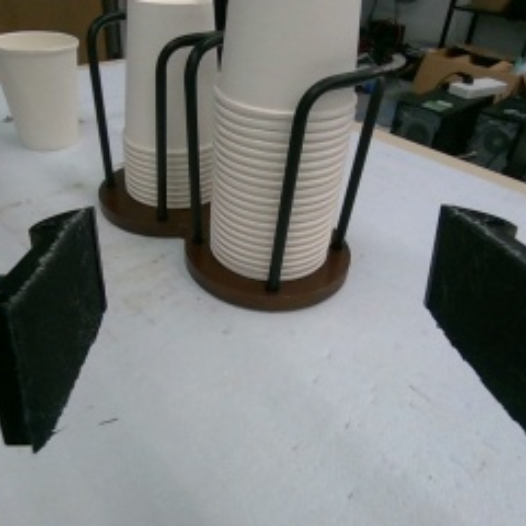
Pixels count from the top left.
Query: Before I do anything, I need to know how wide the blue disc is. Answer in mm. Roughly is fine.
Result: There isn't a blue disc in this view.
Query: From this photo, how wide is the lone cup? Answer in mm. Roughly is fine.
Result: About 62 millimetres across.
